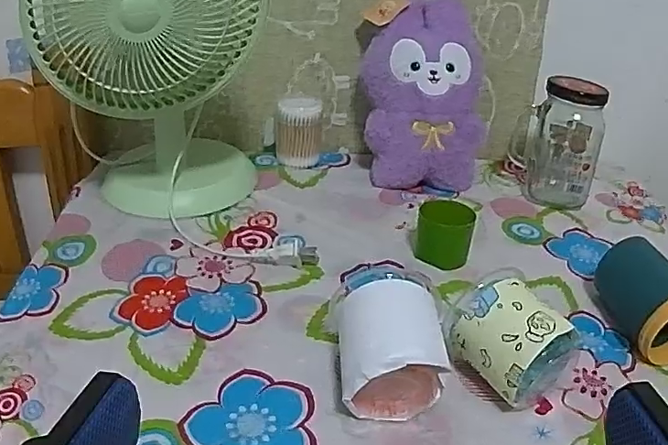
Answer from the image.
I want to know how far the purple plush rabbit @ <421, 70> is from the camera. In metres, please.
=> 0.603 metres.
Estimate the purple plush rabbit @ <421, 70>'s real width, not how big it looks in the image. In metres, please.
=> 0.122 metres.
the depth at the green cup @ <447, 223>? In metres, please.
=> 0.525 metres.
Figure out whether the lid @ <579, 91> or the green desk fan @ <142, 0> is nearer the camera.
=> The green desk fan.
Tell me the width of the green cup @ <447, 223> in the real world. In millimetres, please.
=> 49 millimetres.
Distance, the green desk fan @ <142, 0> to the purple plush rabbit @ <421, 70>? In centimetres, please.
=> 31.4 centimetres.
